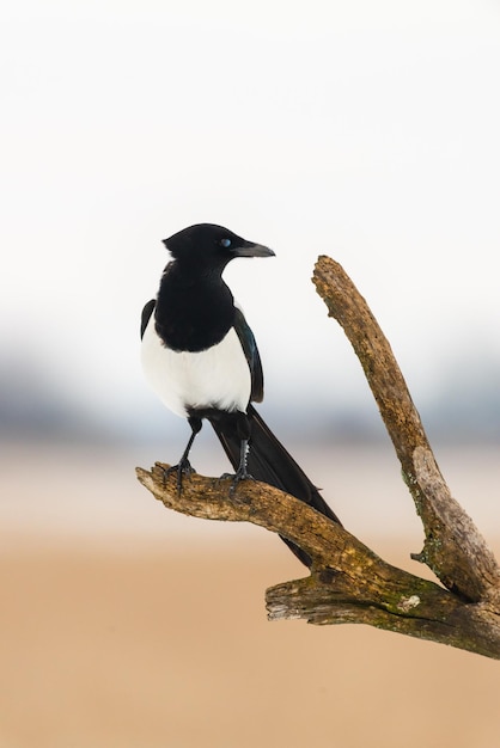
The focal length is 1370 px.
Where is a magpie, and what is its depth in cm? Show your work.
Location: (215, 362)
Edges: (172, 235), (309, 565)
Span in the image = √((309 − 172)² + (565 − 235)²) = 357 px
Actual span ≈ 32.0 cm
Distance = focal length × actual span ÷ span in the image = 1370 × 32.0 ÷ 357 = 122.8 cm
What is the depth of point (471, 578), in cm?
113.6
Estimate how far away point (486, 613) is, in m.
1.12
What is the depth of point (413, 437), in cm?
116.5
